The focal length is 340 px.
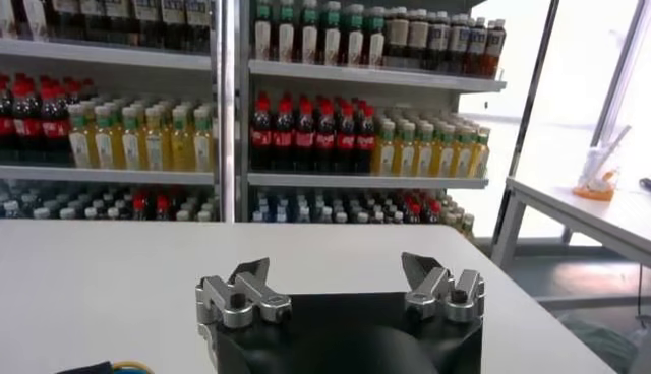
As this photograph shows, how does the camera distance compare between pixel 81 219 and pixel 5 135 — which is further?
pixel 81 219

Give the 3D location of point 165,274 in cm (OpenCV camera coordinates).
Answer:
(-22.0, 11.2, 45.0)

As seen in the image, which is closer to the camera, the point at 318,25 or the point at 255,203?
the point at 318,25

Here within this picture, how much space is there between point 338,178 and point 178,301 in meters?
0.803

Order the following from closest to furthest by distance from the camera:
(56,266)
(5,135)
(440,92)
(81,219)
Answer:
(56,266), (5,135), (81,219), (440,92)

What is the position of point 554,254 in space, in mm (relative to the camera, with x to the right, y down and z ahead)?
(1552, 436, 2301)

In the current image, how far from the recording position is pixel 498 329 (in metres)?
0.406

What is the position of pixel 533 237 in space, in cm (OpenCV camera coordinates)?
(139.8, 31.5, 229.4)

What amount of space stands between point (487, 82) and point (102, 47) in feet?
4.023

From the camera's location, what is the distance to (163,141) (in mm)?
1067

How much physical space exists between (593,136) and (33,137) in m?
2.658

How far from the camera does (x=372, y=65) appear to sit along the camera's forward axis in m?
1.118

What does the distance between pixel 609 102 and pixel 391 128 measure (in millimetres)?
1593

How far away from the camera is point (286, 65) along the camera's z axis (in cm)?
104.4

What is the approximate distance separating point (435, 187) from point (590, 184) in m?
0.449

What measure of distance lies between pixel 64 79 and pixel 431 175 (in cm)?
136.6

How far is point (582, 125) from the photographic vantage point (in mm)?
1972

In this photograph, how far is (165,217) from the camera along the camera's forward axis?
112.9 centimetres

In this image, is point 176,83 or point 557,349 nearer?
point 557,349

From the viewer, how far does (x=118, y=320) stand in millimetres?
366

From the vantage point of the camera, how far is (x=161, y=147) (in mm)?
1068

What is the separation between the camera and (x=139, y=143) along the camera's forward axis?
3.464 feet

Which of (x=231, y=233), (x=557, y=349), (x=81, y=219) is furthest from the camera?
(x=81, y=219)
